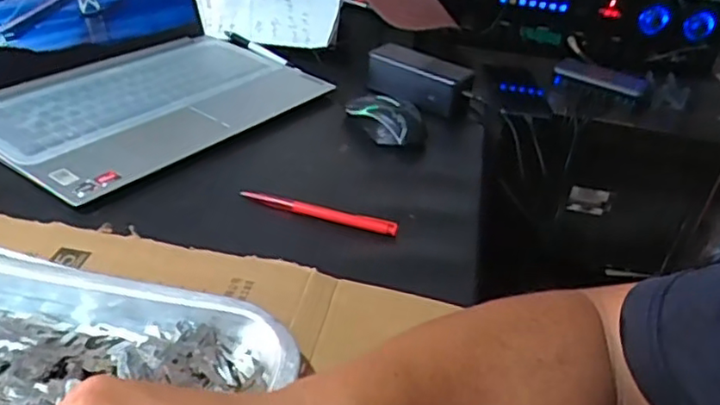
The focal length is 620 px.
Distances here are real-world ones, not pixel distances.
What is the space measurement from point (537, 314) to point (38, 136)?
490 millimetres

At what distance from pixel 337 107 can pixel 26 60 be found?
0.343 meters

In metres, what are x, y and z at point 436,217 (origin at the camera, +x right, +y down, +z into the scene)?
(0.070, 0.014, 0.573)

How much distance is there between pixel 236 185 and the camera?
0.566 m

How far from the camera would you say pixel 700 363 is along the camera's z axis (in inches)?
12.40

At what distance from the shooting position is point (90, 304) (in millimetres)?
403

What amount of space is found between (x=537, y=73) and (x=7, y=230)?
86.6 centimetres

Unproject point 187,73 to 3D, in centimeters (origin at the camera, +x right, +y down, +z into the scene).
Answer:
(-20.6, -15.4, 74.3)

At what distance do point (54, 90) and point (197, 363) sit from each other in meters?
0.433

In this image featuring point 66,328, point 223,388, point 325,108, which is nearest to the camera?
point 223,388

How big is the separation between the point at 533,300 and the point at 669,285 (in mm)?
75

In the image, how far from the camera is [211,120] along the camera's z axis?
2.154 feet

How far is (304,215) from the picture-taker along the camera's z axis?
0.551m

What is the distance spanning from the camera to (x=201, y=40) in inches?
33.20

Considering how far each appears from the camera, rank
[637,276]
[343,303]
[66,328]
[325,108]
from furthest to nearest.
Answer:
1. [637,276]
2. [325,108]
3. [343,303]
4. [66,328]

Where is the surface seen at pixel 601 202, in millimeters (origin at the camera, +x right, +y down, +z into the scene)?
(370, 1, 953)

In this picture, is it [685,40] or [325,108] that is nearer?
[325,108]

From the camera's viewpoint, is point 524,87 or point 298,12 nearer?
point 298,12

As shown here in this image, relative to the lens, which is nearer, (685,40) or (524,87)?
(685,40)

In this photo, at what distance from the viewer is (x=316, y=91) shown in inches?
28.90

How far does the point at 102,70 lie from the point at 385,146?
34.1 cm

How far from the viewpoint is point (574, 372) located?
12.95 inches

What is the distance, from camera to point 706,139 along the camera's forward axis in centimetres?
92.0
